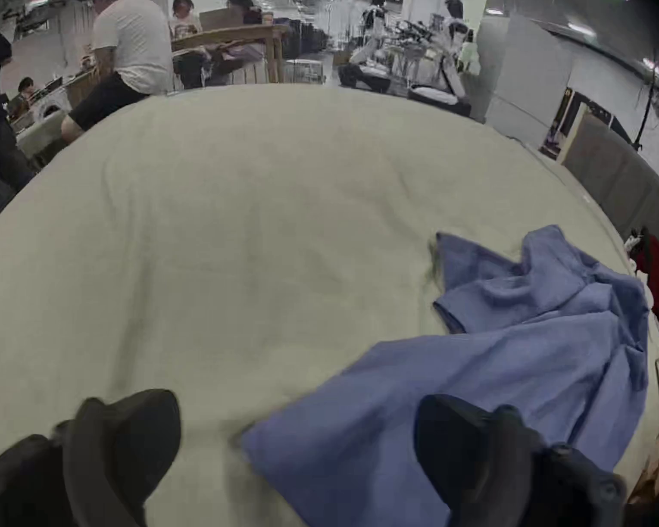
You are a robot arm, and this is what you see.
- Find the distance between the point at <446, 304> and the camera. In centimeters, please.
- approximately 17.6 cm
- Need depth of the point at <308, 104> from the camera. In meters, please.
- approximately 0.499 m
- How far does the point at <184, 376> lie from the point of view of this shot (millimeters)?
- approximately 118 mm
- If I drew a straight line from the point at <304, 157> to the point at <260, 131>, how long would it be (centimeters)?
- approximately 12.5 cm
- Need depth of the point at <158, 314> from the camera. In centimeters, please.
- approximately 14.1 cm
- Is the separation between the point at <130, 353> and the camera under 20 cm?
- yes
